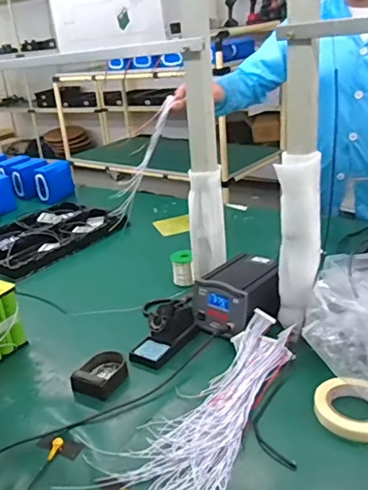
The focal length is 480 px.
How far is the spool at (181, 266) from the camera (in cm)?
120.7
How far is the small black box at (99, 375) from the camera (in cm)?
90.3
